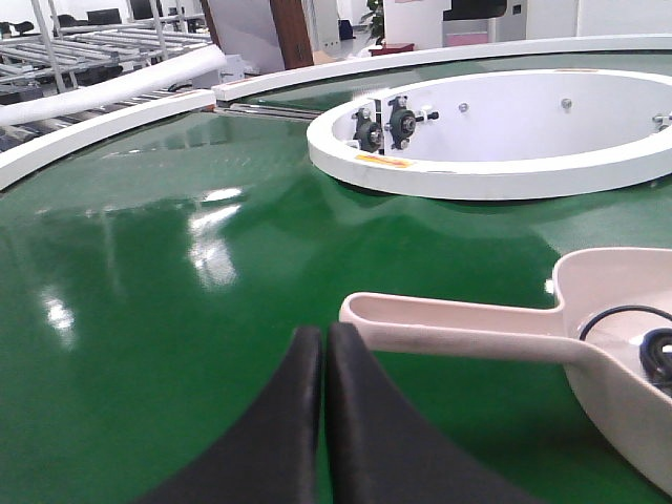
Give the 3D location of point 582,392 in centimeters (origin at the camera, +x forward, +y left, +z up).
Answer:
(27.2, -13.6, -8.5)

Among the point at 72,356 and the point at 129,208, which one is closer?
the point at 72,356

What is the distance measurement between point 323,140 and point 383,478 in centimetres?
70.8

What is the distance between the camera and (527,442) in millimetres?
282

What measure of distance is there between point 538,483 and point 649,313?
176mm

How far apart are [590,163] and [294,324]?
14.37 inches

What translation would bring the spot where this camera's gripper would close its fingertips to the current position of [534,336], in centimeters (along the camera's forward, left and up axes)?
(12.8, -10.2, -2.1)

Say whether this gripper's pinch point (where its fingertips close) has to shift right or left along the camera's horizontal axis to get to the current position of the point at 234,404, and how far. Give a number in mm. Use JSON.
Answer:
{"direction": "left", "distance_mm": 57}

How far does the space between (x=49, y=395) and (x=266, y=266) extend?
0.686 feet

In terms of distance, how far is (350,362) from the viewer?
0.325ft

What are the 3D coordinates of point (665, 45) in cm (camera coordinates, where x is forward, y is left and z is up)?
(131.4, -87.2, 46.9)

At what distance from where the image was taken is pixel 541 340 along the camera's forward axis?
0.816ft

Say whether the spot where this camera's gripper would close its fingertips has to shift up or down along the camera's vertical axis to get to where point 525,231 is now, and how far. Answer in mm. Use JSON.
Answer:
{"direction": "up", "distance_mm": 29}

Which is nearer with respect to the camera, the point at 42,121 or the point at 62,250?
the point at 62,250

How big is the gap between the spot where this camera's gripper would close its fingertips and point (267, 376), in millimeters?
253

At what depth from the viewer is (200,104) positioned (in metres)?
1.302

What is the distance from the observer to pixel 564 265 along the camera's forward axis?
0.334m

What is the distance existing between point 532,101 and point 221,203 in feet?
2.314

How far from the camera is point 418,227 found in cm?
54.1

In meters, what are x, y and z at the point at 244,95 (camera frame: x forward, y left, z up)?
(1.388, 0.207, 0.363)

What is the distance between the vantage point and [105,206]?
71.9 centimetres

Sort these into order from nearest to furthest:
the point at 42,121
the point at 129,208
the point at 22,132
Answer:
the point at 129,208
the point at 22,132
the point at 42,121

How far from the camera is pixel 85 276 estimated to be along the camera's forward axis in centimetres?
53.2

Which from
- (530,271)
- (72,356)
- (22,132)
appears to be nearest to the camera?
(72,356)

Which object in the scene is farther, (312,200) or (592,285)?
(312,200)

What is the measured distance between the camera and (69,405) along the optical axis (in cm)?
35.7

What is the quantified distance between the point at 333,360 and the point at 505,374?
26.1cm
